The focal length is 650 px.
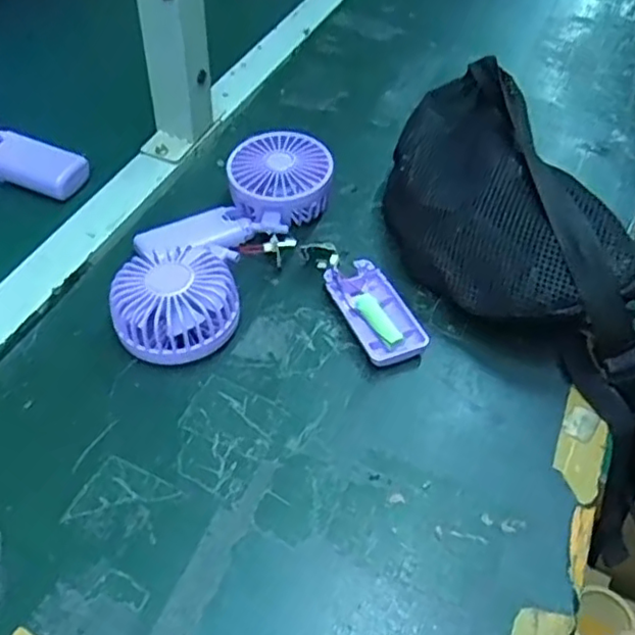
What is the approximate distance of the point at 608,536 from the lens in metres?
0.48

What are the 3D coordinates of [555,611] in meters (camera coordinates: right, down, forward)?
(0.129, 0.159, 0.350)

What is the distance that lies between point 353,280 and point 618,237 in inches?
7.42

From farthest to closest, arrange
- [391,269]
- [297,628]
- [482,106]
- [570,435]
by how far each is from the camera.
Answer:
1. [482,106]
2. [391,269]
3. [570,435]
4. [297,628]

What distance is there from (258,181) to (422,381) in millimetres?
216

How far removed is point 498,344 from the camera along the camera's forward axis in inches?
18.21

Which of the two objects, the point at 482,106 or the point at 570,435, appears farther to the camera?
the point at 482,106

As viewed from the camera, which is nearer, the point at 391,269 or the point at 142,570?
the point at 142,570

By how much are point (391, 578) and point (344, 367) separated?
0.15 m

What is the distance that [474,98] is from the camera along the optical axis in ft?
1.90

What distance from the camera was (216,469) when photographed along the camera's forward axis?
1.318ft

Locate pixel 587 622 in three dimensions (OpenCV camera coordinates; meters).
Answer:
(0.390, 0.440, 0.934)

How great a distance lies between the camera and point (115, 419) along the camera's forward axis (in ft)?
1.40

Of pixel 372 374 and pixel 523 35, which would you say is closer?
pixel 372 374

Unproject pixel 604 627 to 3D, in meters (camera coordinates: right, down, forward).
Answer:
(0.412, 0.444, 0.928)

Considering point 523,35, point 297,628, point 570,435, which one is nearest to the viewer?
point 297,628

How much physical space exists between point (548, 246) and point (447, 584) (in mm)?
226

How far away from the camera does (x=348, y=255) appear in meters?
0.54

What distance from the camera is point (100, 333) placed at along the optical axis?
18.65 inches

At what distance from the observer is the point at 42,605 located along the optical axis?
0.35m

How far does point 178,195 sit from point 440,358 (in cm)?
27.9

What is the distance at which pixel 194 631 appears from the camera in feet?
1.11

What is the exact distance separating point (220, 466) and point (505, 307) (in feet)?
0.73
